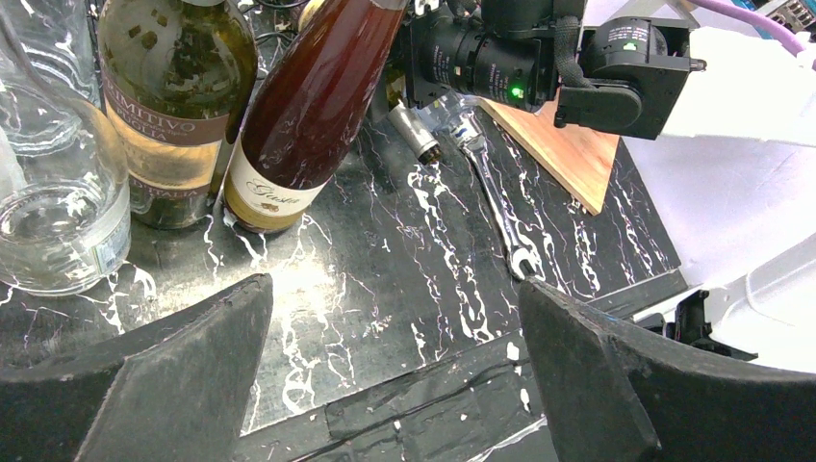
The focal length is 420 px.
Operator: Is the bottle at 177,43 closer to the image's left edge than to its right edge?
Robot: Yes.
Operator: If the gripper moved sideways into the bottle at 177,43, which side of the gripper, right or left, would lead into the contact, as the camera sees it?
Robot: Left.
